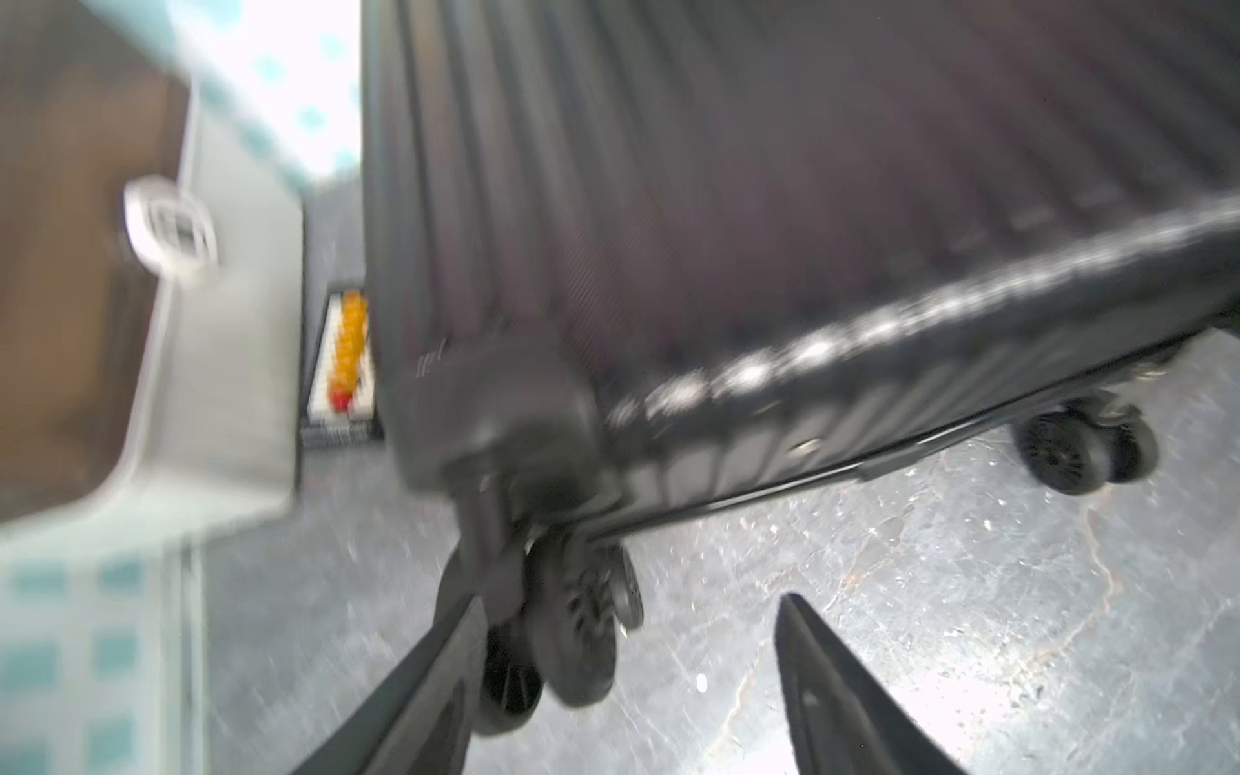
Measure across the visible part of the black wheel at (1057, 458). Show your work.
Real size ≈ 4.8 cm
Edge pixels: (1034, 475), (1097, 430)
Apparent size = sqrt((1097 - 1034)^2 + (475 - 430)^2) = 77 px
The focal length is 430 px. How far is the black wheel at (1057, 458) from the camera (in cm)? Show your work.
Depth = focal length * real size / apparent size = 430 * 4.8 / 77 = 26.8 cm
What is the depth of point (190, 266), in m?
0.286
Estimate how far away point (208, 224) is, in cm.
30.1
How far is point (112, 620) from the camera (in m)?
0.343
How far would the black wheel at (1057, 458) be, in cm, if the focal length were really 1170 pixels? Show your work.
Depth = focal length * real size / apparent size = 1170 * 4.8 / 77 = 72.9 cm
